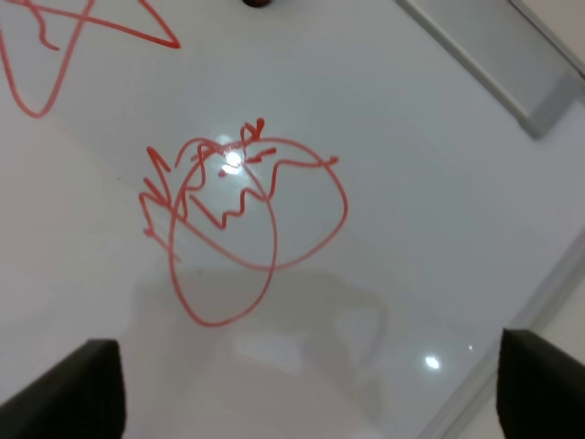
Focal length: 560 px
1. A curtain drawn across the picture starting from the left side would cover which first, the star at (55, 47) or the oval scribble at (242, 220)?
The star
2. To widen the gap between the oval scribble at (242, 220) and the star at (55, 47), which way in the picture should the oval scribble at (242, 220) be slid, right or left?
Right
